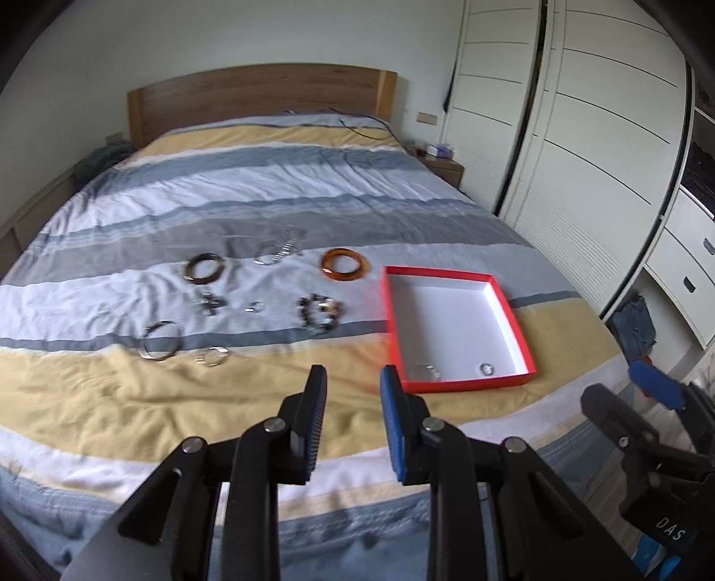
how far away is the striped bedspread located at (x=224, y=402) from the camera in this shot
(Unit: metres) 0.268 m
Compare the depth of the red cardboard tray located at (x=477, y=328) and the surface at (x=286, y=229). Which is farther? the surface at (x=286, y=229)
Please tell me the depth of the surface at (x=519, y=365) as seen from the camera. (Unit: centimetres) 34.5 cm
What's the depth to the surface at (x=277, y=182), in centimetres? 75.0 cm
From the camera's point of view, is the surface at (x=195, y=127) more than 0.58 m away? yes
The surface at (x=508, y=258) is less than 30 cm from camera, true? no
